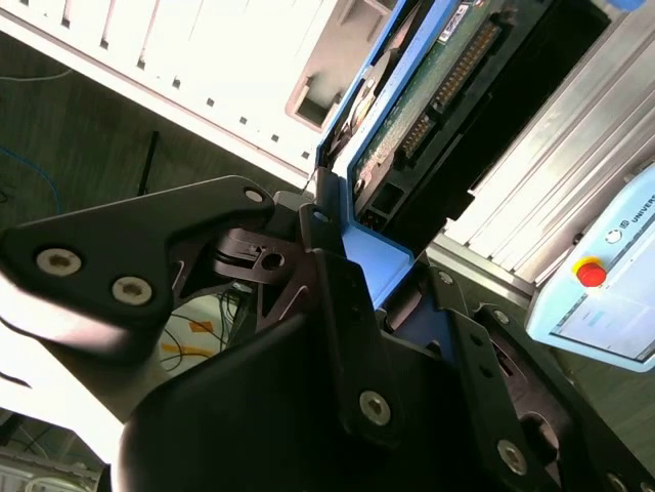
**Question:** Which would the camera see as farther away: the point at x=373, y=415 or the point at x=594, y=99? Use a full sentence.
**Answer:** Of the point at x=373, y=415 and the point at x=594, y=99, the more remote from the camera is the point at x=594, y=99.

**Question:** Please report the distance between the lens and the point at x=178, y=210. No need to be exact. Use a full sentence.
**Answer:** In camera coordinates, the point at x=178, y=210 has a depth of 9 centimeters.

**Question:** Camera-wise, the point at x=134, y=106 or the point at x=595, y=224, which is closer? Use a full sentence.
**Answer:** Looking at the point at x=134, y=106 and the point at x=595, y=224, the camera sits closer to the point at x=595, y=224.

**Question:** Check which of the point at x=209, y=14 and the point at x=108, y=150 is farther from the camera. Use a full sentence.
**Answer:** Between the point at x=209, y=14 and the point at x=108, y=150, the object deeper in the scene is the point at x=108, y=150.

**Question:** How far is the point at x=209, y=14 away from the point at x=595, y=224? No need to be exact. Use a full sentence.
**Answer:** Taking depth into account, the point at x=209, y=14 and the point at x=595, y=224 are 48 centimeters apart.

